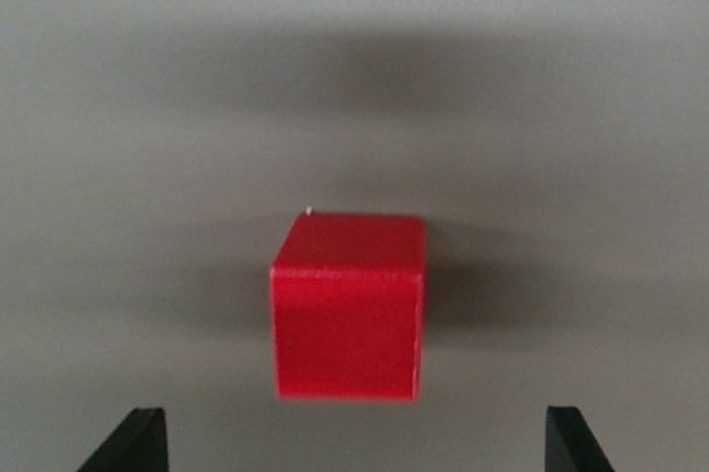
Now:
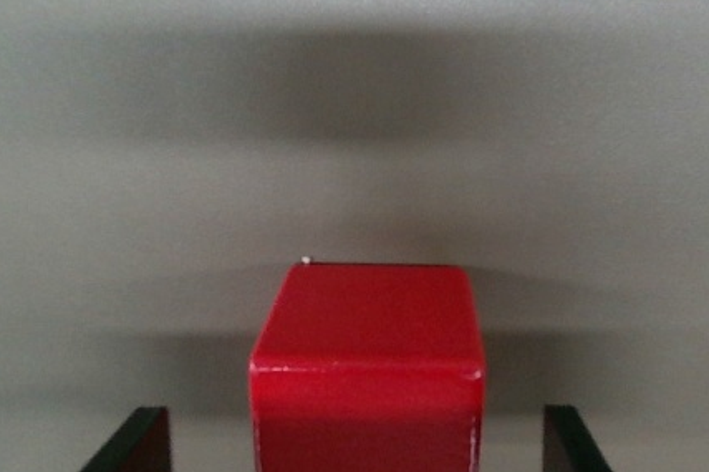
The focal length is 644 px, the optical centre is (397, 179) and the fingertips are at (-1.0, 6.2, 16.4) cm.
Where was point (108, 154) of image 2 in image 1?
[161, 127]
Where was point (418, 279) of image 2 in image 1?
[389, 222]
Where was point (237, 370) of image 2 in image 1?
[258, 290]
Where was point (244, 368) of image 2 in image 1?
[265, 277]
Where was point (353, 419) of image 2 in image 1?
[338, 308]
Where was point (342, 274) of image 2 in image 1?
[335, 219]
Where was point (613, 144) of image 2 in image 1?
[545, 121]
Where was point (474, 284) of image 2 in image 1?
[432, 228]
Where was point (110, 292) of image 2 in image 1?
[164, 232]
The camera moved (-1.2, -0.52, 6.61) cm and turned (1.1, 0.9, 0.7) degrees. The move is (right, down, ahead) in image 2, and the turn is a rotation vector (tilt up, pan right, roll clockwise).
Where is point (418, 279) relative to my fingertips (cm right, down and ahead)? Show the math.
Same point in image 1: (389, 222)
Lens distortion: small
With the camera's turn undone = (389, 222) rotated by (-1.1, -0.9, -0.7) degrees = (379, 235)
Shift in y = 235 - 279 = -44 px
Pixels from centre = 235 - 179 = 56 px
Depth = (focal length · move down - pixels from centre · move ahead) / shift = (644 · (-0.52) - 56 · 6.61) / (-44) = (-334.88 - 370.16) / (-44) = -705.04 / (-44) = 16.0 cm
Right of the camera = (x - centre x) · depth / focal length = (418 - 397) · 16.0 / 644 = 0.5 cm
Down from the camera = (y - centre y) · depth / focal length = (279 - 179) · 16.0 / 644 = 2.5 cm
From the fingertips = (right, down, depth) - fingertips = (0.5, 2.5, 16.0) - (-1.0, 6.2, 16.4) = (1.5, -3.7, -0.4) cm
If I closed now, would that point be between the fingertips? no
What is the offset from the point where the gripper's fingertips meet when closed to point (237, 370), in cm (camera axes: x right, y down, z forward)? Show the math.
Same point in image 1: (258, 290)
Lens distortion: small
With the camera's turn undone = (258, 290) rotated by (-1.1, -0.9, -0.7) degrees = (248, 305)
Shift in y = 305 - 370 = -65 px
Pixels from centre = 305 - 179 = 126 px
Depth = (focal length · move down - pixels from centre · move ahead) / shift = (644 · (-0.52) - 126 · 6.61) / (-65) = (-334.88 - 832.86) / (-65) = -1167.74 / (-65) = 18.0 cm
Right of the camera = (x - centre x) · depth / focal length = (237 - 397) · 18.0 / 644 = -4.5 cm
Down from the camera = (y - centre y) · depth / focal length = (370 - 179) · 18.0 / 644 = 5.3 cm
From the fingertips = (right, down, depth) - fingertips = (-4.5, 5.3, 18.0) - (-1.0, 6.2, 16.4) = (-3.5, -0.9, 1.6) cm
If I closed now, would that point be between the fingertips? no
